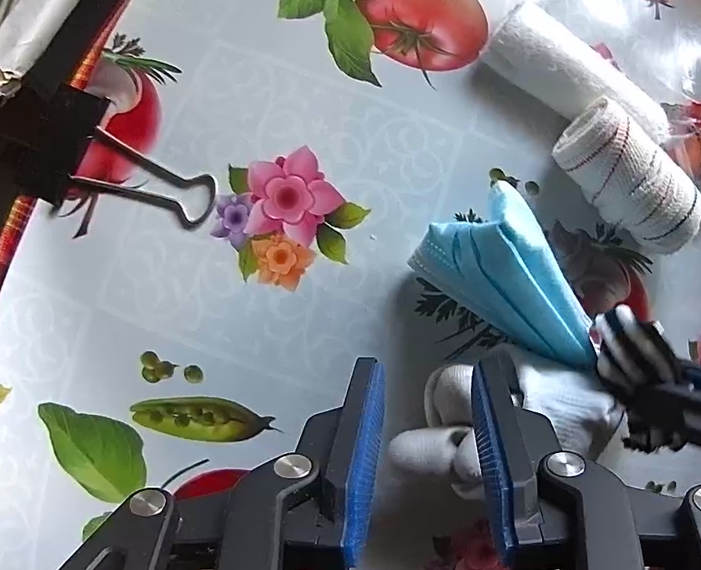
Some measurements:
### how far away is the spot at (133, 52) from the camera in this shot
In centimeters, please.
About 18.4 cm.

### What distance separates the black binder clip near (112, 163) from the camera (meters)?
The camera is 0.180 m from the black binder clip near (112, 163).

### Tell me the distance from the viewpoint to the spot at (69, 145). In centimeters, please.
It's 17.6 cm away.

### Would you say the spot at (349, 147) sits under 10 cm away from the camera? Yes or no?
No.

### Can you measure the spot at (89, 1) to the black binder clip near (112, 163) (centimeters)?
It's about 11.5 cm.

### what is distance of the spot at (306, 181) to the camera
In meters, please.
Its depth is about 0.192 m.

